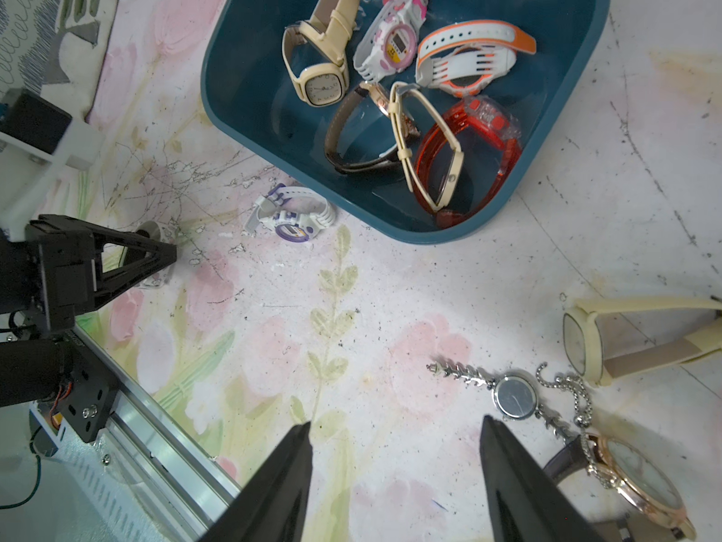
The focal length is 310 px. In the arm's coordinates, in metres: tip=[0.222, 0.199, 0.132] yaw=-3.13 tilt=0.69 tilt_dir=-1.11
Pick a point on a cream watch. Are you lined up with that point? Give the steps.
Cream watch: pixel (645, 339)
Spot straight below the gripper: (454, 374)
Offset right in the image ≈ 0.108 m
Offset up in the image ≈ 0.025 m
Image right, in the arm's axes = (cos(yaw), sin(yaw)) = (cos(-3.13), sin(-3.13)) = (-1.000, -0.012)
Image up, in the arm's axes = (-sin(yaw), cos(yaw)) = (0.012, -1.000)
Move = offset right × image right + offset up × image up = 0.108 × (-1.000, -0.012) + 0.025 × (0.012, -1.000) = (-0.108, -0.026) m
Target = tip + move = (0.222, 0.199) + (-0.108, -0.026) = (0.114, 0.173) m
Distance to move = √((-0.108)² + (-0.026)²) = 0.111 m
Lined up (within 0.02 m)? 0.111 ≥ 0.02, so no
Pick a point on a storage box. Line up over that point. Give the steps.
Storage box: pixel (225, 94)
Spot straight below the gripper: (454, 374)
Offset right in the image ≈ -0.165 m
Offset up in the image ≈ 0.194 m
Image right, in the arm's axes = (cos(yaw), sin(yaw)) = (cos(-3.13), sin(-3.13)) = (-1.000, -0.012)
Image up, in the arm's axes = (-sin(yaw), cos(yaw)) = (0.012, -1.000)
Move = offset right × image right + offset up × image up = -0.165 × (-1.000, -0.012) + 0.194 × (0.012, -1.000) = (0.167, -0.192) m
Target = tip + move = (0.222, 0.199) + (0.167, -0.192) = (0.389, 0.007) m
Distance to move = √(0.167² + (-0.192)²) = 0.254 m
Lined up before moving (within 0.02 m)? 0.254 ≥ 0.02, so no
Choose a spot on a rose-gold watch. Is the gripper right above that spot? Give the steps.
Rose-gold watch: pixel (636, 475)
Spot straight below the gripper: (454, 374)
Offset right in the image ≈ 0.092 m
Offset up in the image ≈ -0.035 m
Image right, in the arm's axes = (cos(yaw), sin(yaw)) = (cos(-3.13), sin(-3.13)) = (-1.000, -0.012)
Image up, in the arm's axes = (-sin(yaw), cos(yaw)) = (0.012, -1.000)
Move = offset right × image right + offset up × image up = 0.092 × (-1.000, -0.012) + (-0.035) × (0.012, -1.000) = (-0.092, 0.034) m
Target = tip + move = (0.222, 0.199) + (-0.092, 0.034) = (0.130, 0.233) m
Distance to move = √((-0.092)² + 0.034²) = 0.098 m
Lined up (within 0.02 m)? 0.098 ≥ 0.02, so no
